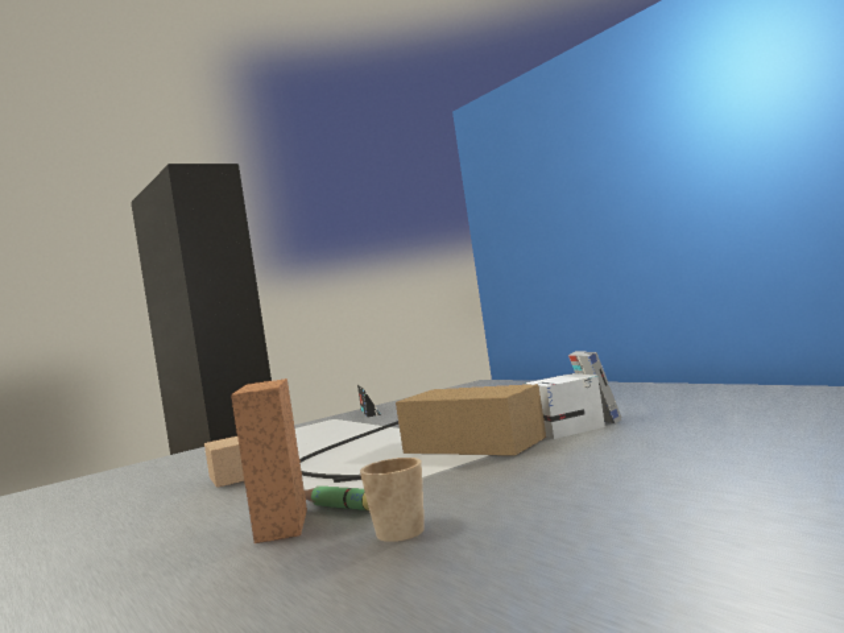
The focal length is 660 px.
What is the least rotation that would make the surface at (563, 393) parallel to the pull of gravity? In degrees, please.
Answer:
0
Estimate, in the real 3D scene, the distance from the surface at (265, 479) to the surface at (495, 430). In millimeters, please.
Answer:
263
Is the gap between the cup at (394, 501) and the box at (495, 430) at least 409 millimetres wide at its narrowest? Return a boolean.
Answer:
false
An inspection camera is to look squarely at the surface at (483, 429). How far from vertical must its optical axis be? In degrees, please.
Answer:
90
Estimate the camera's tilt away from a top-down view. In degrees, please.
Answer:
89
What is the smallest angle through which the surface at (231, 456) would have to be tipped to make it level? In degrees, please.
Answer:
90
